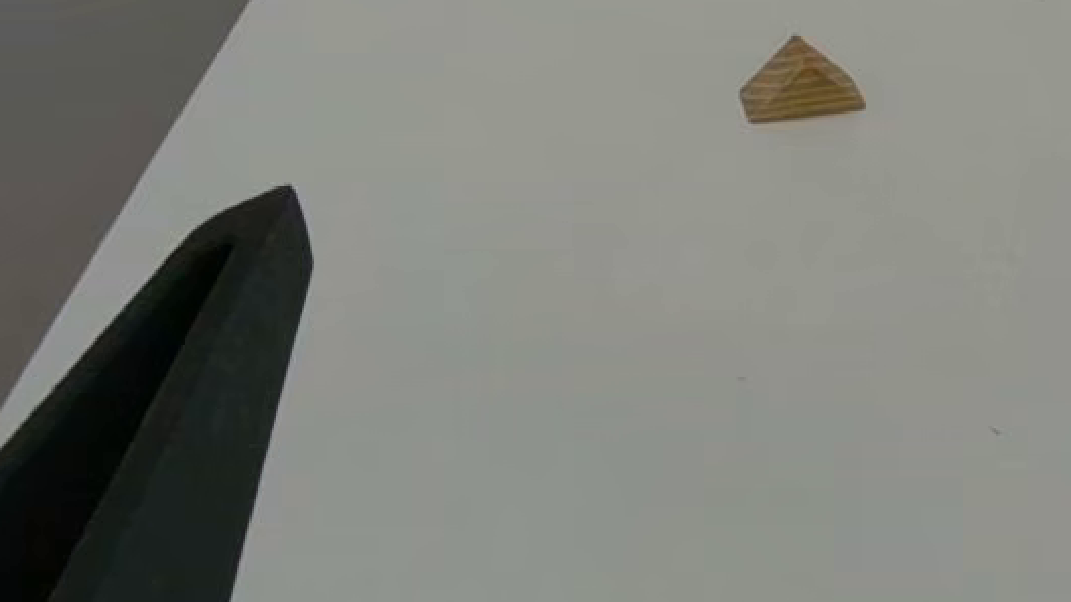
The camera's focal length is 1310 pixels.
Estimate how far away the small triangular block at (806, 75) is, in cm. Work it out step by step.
Actual size: about 4.1 cm
Opposite edges: (745, 84), (844, 71)
Apparent size = sqrt((844 - 745)^2 + (84 - 71)^2) = 100 px
Depth = focal length * actual size / apparent size = 1310 * 4.1 / 100 = 53.7 cm
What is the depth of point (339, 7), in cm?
61.1
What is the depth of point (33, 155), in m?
0.872
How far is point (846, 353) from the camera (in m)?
0.422
